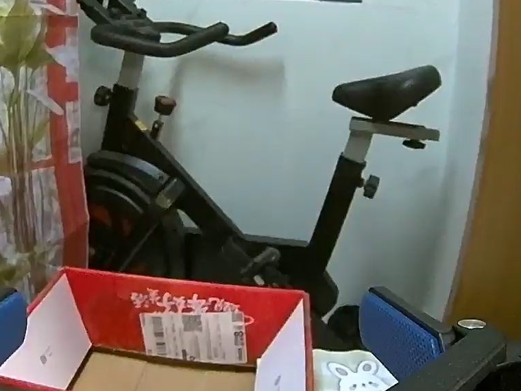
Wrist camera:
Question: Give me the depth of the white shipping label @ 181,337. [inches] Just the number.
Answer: 24.8

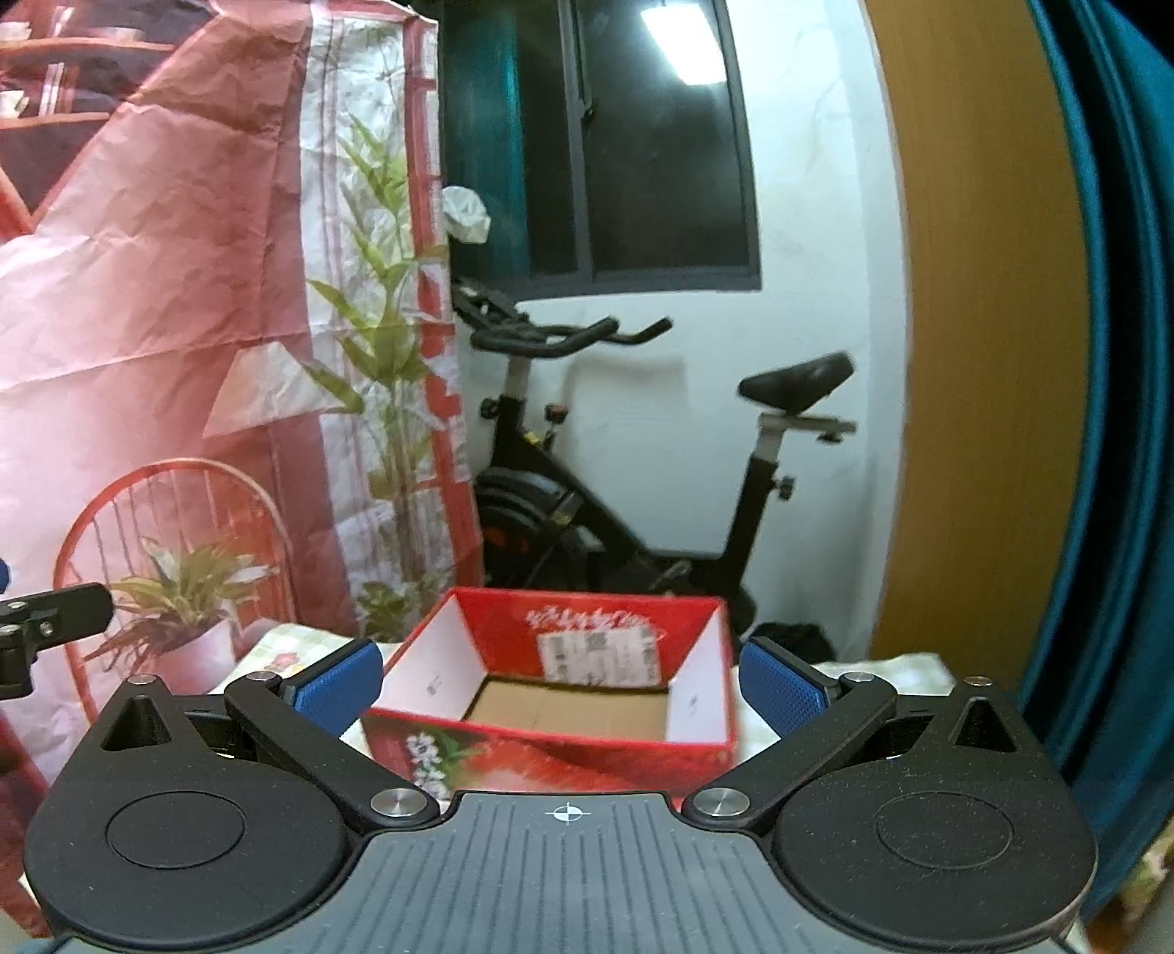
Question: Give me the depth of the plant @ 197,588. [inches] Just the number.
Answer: 25.8

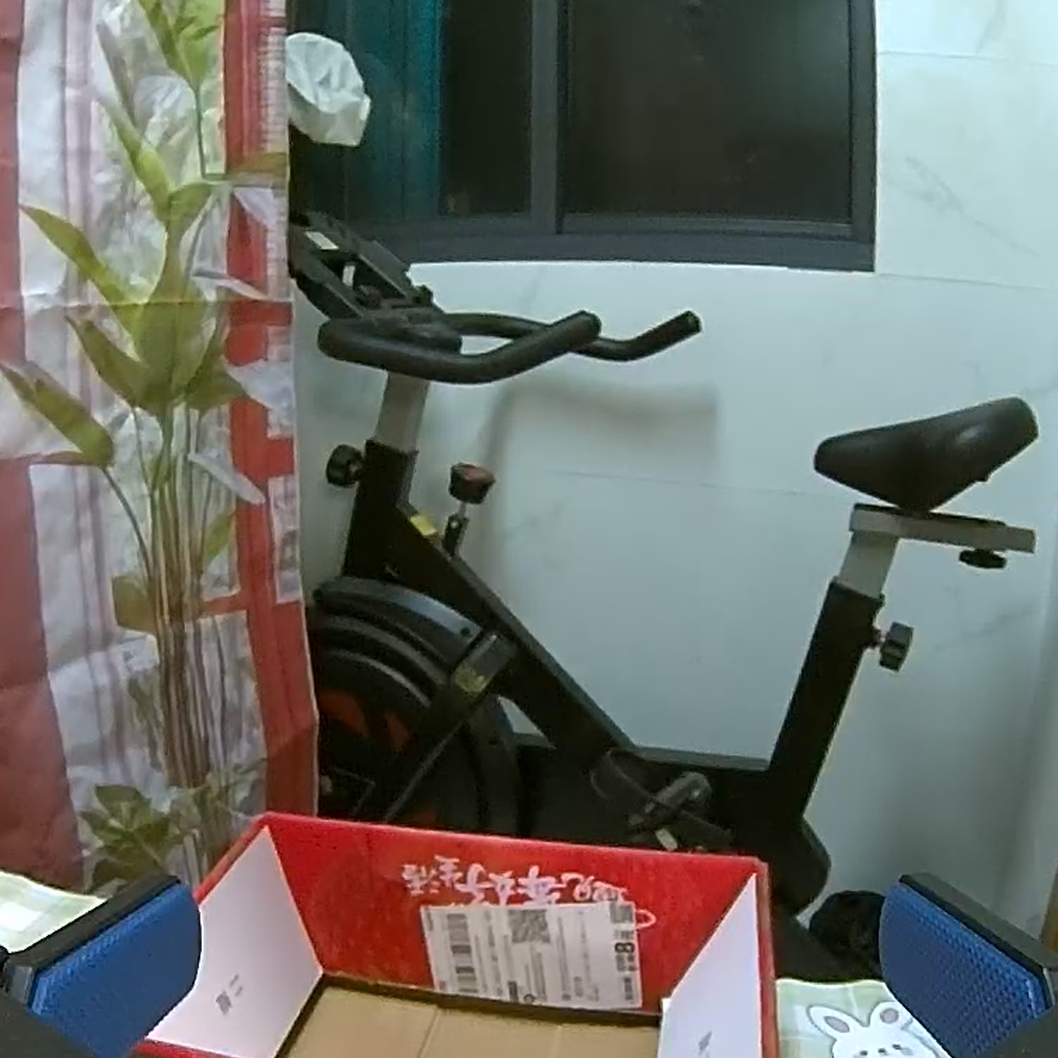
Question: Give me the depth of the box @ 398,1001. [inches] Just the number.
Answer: 25.4

